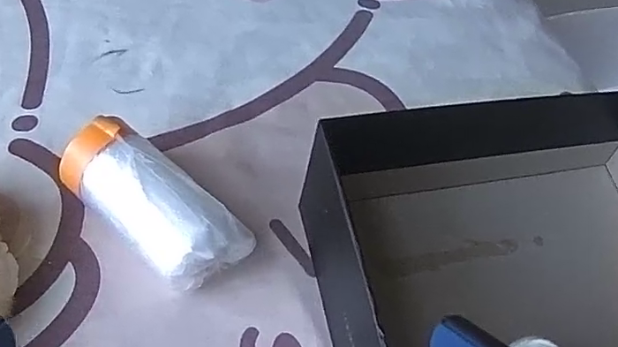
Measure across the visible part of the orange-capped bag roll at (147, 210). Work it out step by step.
Actual span: about 3.8 cm
Edge pixels: (124, 235), (184, 171)
Apparent span = sqrt((184 - 124)^2 + (235 - 171)^2) = 88 px
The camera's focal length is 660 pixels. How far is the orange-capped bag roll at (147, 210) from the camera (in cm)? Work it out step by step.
Depth = focal length * actual span / apparent span = 660 * 3.8 / 88 = 28.5 cm
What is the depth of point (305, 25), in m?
0.403
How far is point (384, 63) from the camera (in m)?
0.387
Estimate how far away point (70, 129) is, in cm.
35.3
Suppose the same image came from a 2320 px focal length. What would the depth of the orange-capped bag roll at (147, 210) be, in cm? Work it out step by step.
Depth = focal length * actual span / apparent span = 2320 * 3.8 / 88 = 100.2 cm
